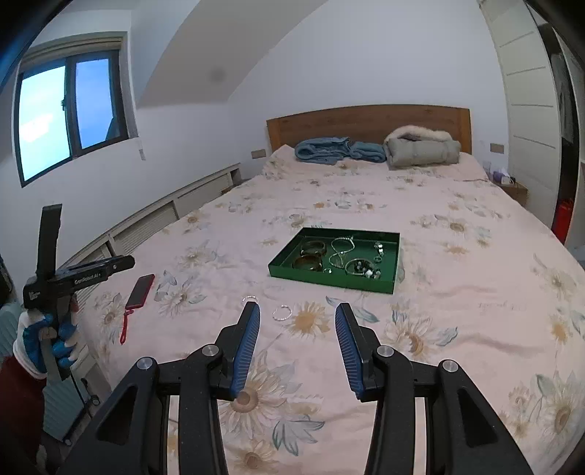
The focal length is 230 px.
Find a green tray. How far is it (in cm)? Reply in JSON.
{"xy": [281, 268], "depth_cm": 53.2}
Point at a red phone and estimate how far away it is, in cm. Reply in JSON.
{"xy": [137, 299], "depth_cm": 56.0}
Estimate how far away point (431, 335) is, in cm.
31.8
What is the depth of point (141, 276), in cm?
67.4
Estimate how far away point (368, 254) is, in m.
0.57
